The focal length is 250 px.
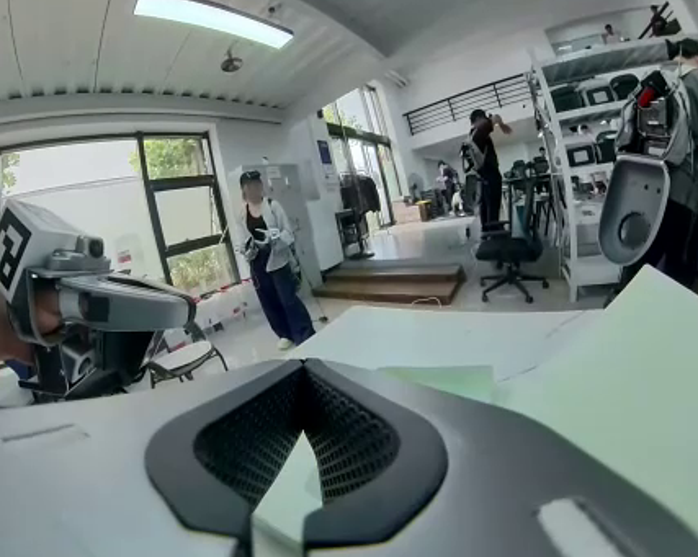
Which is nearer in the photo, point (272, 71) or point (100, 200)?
point (100, 200)

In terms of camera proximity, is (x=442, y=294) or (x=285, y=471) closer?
(x=285, y=471)

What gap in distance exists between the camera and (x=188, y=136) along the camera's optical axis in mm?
2493

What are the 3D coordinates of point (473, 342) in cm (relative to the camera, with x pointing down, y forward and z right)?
(13.9, 51.5, 26.5)

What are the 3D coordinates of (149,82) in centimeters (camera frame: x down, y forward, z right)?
(-199.5, 155.0, -201.4)

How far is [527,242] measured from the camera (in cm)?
201.6

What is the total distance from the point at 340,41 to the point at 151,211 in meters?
2.916

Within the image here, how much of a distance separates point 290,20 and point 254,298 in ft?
9.964

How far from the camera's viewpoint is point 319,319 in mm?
2685

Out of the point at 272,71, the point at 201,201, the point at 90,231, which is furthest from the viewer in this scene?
the point at 201,201

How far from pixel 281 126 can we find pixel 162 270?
2.808 m

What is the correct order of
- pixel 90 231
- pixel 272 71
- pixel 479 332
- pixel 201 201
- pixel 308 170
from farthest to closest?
pixel 308 170, pixel 201 201, pixel 272 71, pixel 90 231, pixel 479 332

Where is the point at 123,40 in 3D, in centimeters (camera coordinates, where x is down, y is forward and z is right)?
(-184.9, 88.9, -172.4)

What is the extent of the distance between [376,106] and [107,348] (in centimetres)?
718.5

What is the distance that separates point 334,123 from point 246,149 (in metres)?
2.525

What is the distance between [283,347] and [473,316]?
185.3 cm

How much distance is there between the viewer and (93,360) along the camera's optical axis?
144mm

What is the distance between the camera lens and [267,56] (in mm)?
1895

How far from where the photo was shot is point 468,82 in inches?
220.65

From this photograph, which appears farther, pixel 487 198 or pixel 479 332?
pixel 487 198

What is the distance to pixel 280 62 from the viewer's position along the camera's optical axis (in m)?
2.082

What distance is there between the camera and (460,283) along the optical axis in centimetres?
264.1

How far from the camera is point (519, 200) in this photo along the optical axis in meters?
3.480
